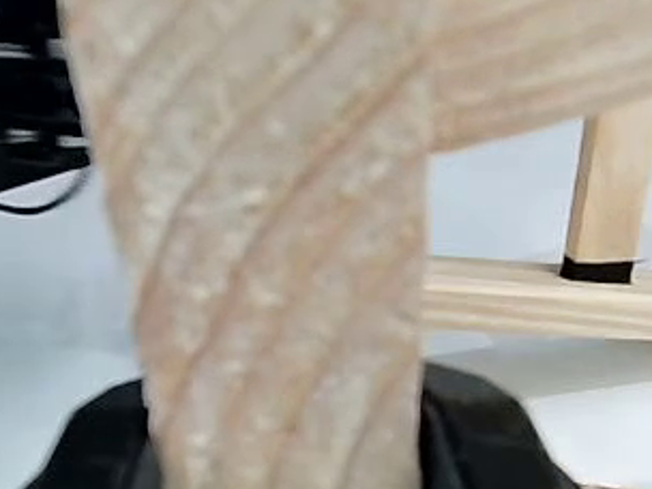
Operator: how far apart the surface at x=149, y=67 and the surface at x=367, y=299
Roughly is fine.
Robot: approximately 31mm
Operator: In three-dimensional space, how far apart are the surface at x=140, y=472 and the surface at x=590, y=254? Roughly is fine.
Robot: approximately 263mm
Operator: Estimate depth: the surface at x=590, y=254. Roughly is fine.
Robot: approximately 290mm
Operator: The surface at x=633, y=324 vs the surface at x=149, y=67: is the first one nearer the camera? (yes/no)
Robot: no
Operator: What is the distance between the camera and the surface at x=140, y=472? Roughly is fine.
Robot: approximately 62mm
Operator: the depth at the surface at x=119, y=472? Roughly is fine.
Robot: approximately 60mm
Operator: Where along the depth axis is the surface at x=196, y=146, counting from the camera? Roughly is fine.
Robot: approximately 66mm
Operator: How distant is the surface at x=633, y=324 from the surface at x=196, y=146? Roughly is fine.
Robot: approximately 270mm
